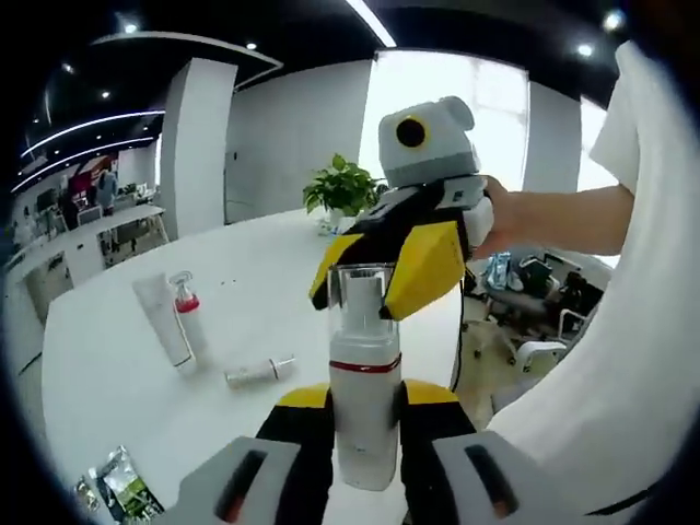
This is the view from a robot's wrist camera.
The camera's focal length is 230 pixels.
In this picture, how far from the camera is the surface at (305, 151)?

2.46 metres

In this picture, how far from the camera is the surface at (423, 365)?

0.40 metres

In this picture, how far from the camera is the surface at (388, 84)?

1.84 metres

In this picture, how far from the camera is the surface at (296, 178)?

2.63 metres

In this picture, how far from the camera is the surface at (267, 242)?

0.90 metres

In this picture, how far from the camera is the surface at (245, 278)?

0.61 metres

